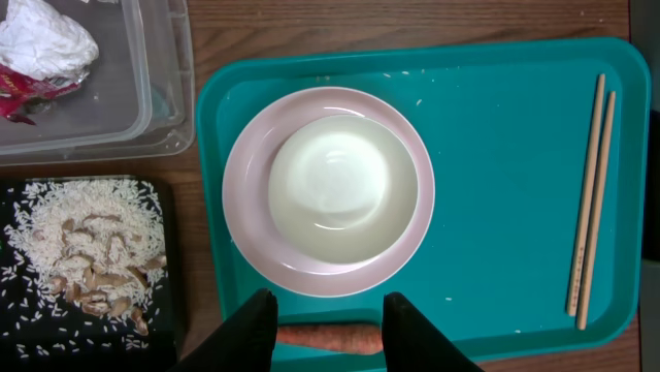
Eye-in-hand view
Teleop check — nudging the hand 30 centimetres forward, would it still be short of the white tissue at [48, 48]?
no
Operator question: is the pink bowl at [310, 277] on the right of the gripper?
no
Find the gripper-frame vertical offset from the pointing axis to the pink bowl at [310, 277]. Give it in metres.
Shift 0.14 metres down.
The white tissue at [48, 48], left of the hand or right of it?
Left, as far as I can tell.
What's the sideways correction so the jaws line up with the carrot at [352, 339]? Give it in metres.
Should be 0.02 metres to the right.
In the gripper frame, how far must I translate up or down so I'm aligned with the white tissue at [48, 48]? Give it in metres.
It's 0.06 metres up.
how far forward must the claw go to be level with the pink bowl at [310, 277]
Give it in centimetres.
About 17 centimetres, forward only.
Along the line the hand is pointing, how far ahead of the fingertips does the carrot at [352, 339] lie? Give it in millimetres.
148 millimetres.
